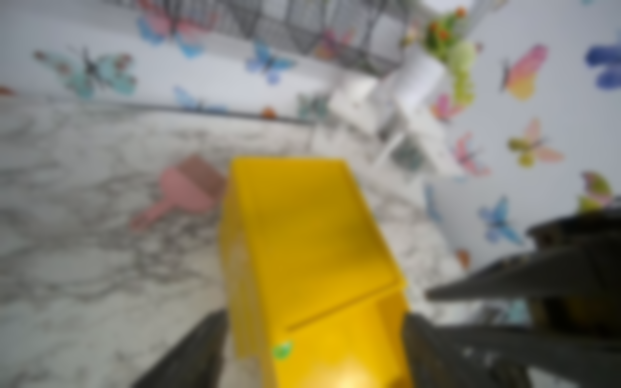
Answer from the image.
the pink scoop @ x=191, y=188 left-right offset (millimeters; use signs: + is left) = +253
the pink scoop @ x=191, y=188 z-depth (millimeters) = 450
